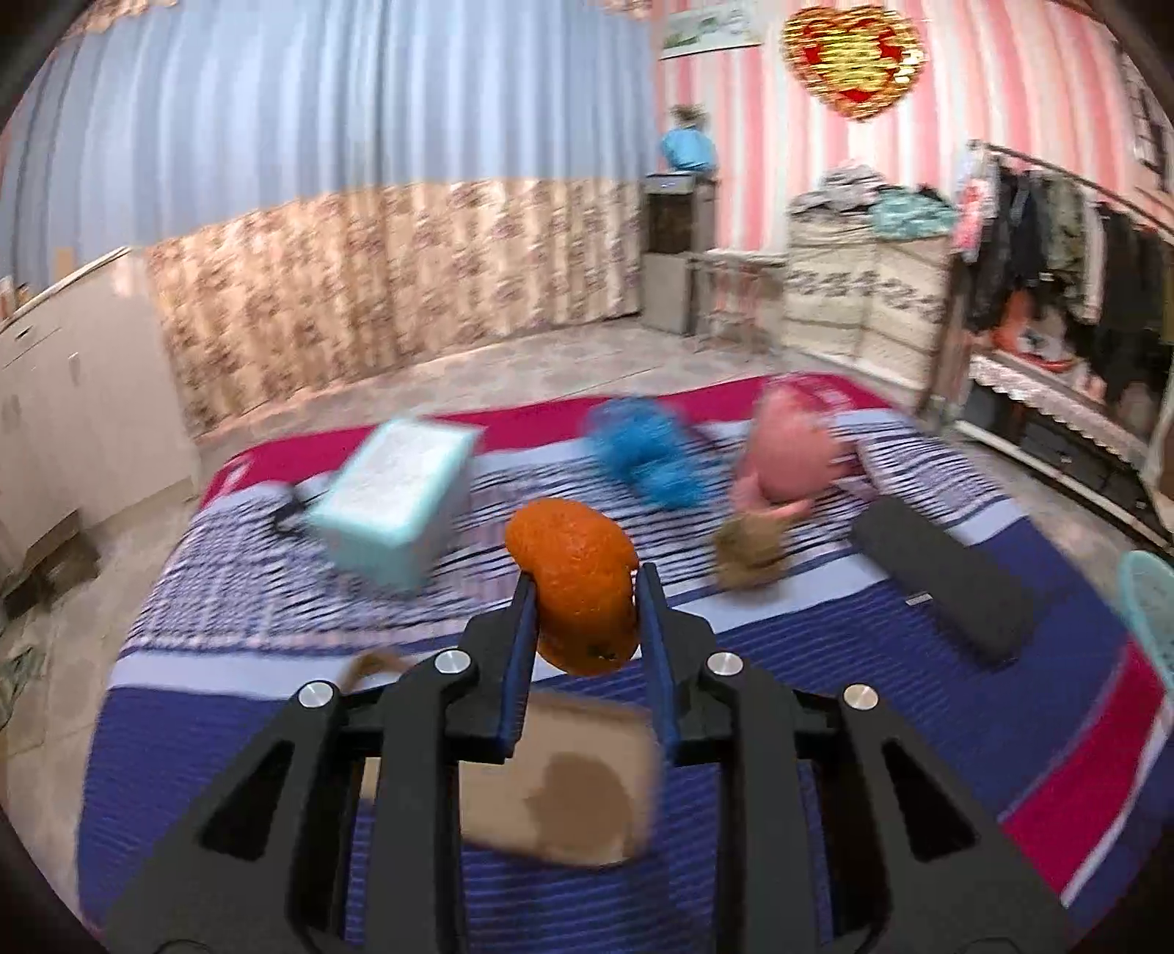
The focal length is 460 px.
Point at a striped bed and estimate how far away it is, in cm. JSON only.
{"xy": [808, 661], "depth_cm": 19.5}
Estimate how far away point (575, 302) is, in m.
2.684
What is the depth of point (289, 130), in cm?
124.3
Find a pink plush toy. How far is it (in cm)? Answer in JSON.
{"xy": [793, 441], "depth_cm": 27.4}
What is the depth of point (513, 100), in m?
1.827
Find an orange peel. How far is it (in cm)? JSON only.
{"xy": [577, 588], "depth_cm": 10.7}
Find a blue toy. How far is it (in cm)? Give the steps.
Position in the image: (650, 456)
Edges: (591, 411), (708, 492)
Size in pixels = √((708 - 591)² + (492 - 411)²) = 142 px
Physical size ≈ 9.6 cm
Distance from the camera = focal length · physical size / size in pixels = 460 · 9.6 / 142 = 31.1 cm
